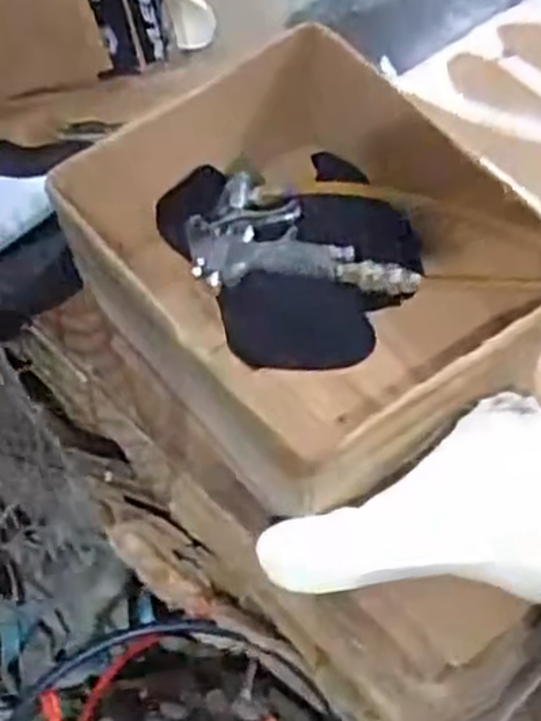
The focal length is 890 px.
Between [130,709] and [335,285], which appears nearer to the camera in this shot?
[335,285]

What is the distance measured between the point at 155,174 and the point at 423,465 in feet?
1.089

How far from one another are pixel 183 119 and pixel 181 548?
1.181 ft

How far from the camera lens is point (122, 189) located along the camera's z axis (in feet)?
2.474

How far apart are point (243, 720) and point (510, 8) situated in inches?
32.89

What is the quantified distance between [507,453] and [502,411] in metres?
0.033

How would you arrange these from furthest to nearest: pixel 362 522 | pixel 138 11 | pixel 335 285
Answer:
pixel 138 11, pixel 335 285, pixel 362 522

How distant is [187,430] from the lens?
722mm

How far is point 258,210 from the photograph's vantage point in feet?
2.628

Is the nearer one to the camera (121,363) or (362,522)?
(362,522)

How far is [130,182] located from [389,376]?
268 mm

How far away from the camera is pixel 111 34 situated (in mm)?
902

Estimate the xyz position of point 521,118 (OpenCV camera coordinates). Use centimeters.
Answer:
(25.5, -24.3, 94.1)

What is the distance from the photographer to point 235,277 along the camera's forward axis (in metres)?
0.751

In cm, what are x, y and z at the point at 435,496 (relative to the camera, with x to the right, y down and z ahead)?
(12.3, 10.1, 65.1)

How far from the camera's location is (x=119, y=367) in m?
0.752

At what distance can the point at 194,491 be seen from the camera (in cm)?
73.4

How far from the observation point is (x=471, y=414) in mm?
672

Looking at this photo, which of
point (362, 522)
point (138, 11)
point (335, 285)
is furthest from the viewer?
point (138, 11)

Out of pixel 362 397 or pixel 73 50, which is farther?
pixel 73 50

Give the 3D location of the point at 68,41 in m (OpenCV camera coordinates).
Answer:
(-0.194, -0.303, 0.895)

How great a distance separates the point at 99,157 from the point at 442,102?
397 mm

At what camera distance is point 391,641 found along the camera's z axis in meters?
0.642
